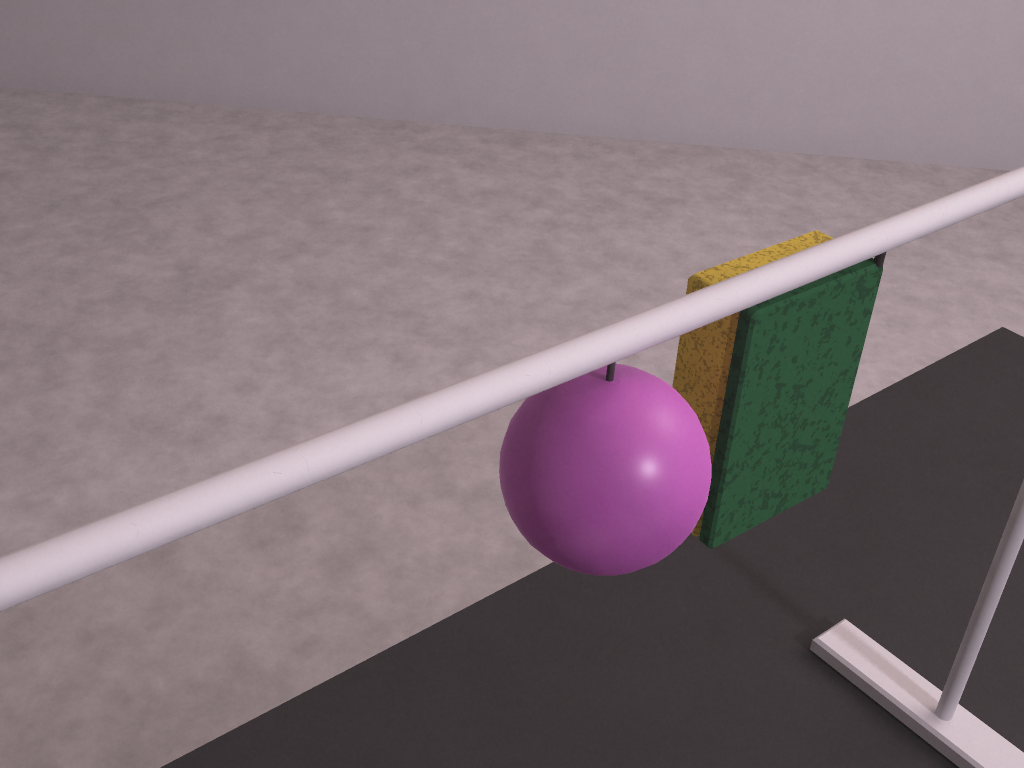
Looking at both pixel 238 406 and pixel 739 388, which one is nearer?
pixel 739 388

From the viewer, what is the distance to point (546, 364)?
0.885ft

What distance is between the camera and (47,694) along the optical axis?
1.385 metres

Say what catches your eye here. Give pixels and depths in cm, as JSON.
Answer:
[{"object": "ball", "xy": [606, 471], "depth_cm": 28.0}]

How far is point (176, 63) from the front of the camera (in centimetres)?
295.1

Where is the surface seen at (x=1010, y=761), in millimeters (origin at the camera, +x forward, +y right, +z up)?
(607, 264, -200)

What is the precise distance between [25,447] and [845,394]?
165.0 cm

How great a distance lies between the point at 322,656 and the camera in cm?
145.6

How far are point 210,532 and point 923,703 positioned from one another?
1200mm

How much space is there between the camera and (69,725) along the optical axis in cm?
134.9

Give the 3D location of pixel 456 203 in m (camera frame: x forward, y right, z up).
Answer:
(2.579, -0.125, 0.406)

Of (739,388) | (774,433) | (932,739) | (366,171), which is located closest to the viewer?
(739,388)

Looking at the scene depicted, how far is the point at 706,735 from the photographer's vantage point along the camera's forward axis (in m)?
0.626

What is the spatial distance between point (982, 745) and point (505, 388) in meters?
0.475

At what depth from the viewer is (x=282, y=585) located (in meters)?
1.557

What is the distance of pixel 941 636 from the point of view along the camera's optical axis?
69.7 centimetres

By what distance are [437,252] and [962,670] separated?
1.866m

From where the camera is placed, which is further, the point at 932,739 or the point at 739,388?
the point at 932,739
